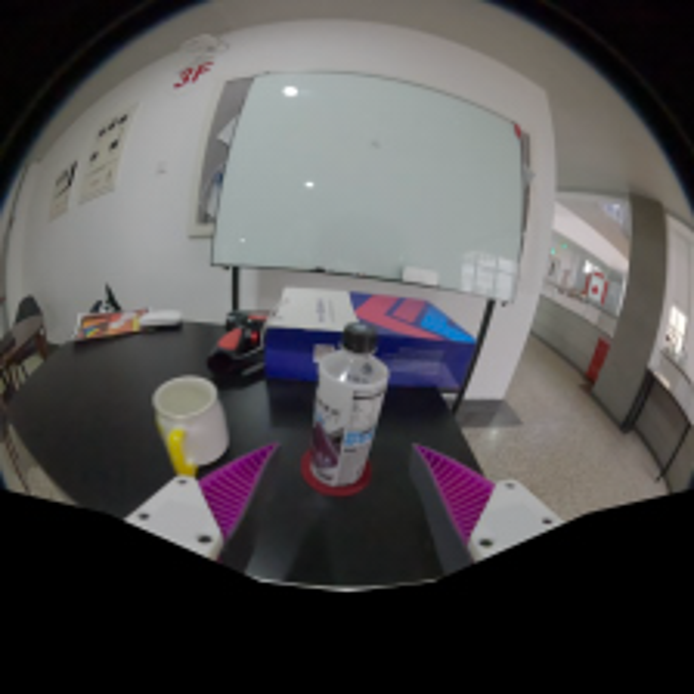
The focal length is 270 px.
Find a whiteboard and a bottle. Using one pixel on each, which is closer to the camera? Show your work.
Whiteboard: at (351, 175), depth ≈ 81.8 cm
Bottle: at (351, 385), depth ≈ 23.1 cm
Depths: 23.1 < 81.8
Closer to the camera: bottle
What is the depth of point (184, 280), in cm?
133.0
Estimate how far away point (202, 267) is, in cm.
131.1
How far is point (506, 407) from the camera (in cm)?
191.6
